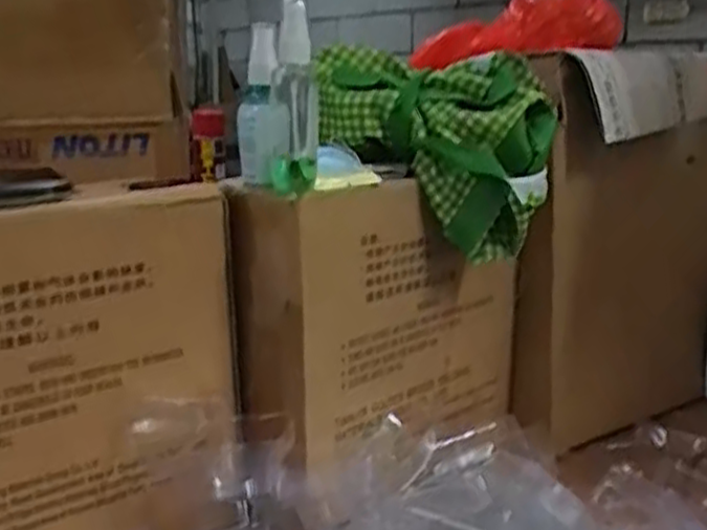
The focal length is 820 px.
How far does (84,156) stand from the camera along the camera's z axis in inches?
31.02

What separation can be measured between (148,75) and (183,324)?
1.113ft

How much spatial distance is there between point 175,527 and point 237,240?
0.226 m

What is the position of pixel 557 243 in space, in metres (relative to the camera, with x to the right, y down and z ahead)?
(0.193, -0.020, 0.774)

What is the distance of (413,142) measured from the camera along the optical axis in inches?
26.99

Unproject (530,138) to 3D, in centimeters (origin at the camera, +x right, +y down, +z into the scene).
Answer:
(13.7, -9.8, 63.4)

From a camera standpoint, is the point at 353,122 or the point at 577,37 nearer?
the point at 353,122

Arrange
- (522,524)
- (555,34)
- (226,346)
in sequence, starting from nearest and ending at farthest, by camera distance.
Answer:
(522,524)
(226,346)
(555,34)

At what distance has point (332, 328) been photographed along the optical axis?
625 millimetres

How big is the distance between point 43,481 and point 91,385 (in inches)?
2.86

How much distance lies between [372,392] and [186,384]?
0.152m

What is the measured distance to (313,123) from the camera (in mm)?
612

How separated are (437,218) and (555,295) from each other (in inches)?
6.94

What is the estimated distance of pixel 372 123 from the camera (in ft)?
2.257

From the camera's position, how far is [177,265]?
60.9 cm

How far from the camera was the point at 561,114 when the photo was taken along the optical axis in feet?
2.458

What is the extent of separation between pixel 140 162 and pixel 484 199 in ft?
1.208

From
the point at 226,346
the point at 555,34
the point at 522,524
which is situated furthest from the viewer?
the point at 555,34

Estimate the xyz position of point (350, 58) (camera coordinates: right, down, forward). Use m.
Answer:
(-0.003, -0.183, 0.724)

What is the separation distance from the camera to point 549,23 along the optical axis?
771 millimetres

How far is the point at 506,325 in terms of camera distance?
2.607 ft

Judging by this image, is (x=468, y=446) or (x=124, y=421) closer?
(x=124, y=421)

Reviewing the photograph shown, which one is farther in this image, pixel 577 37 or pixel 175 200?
pixel 577 37
